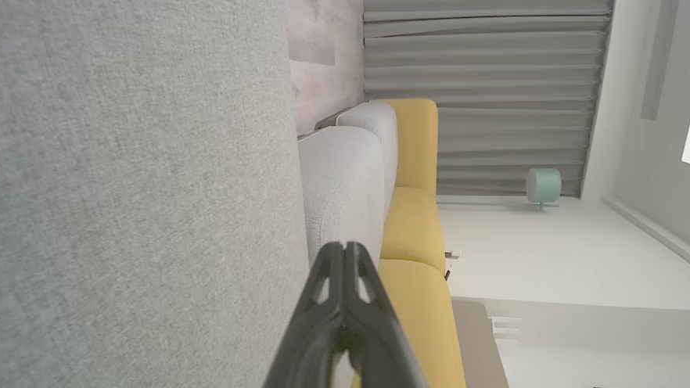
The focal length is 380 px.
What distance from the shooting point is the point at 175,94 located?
0.17 meters

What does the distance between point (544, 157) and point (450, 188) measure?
34.15 inches

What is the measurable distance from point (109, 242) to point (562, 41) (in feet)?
12.61

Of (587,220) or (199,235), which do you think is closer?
(199,235)

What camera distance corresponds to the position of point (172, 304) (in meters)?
0.16

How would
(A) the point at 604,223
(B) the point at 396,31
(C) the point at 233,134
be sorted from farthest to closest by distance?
1. (B) the point at 396,31
2. (A) the point at 604,223
3. (C) the point at 233,134

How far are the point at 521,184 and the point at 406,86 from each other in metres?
1.41

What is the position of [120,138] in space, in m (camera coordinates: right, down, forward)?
(-0.082, -0.020, 0.139)

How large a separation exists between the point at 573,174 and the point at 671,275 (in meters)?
1.55

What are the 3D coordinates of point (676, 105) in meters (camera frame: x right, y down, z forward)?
(2.372, -0.633, 2.731)

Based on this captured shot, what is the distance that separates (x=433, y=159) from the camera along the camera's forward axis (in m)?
2.91

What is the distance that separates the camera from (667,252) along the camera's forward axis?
2.42m

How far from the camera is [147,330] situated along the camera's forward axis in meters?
0.15

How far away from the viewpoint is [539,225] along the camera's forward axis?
2903 millimetres

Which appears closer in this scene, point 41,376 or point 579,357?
point 41,376

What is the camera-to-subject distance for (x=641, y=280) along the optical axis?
2075 millimetres

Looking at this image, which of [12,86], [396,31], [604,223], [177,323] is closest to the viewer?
[12,86]

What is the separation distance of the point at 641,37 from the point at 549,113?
85.4 centimetres

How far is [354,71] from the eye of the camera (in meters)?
2.96

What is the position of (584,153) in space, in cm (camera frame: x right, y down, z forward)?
(214.9, -36.1, 345.1)

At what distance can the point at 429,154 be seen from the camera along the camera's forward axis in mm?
2883

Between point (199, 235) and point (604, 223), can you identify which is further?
point (604, 223)

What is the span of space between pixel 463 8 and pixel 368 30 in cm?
79.6
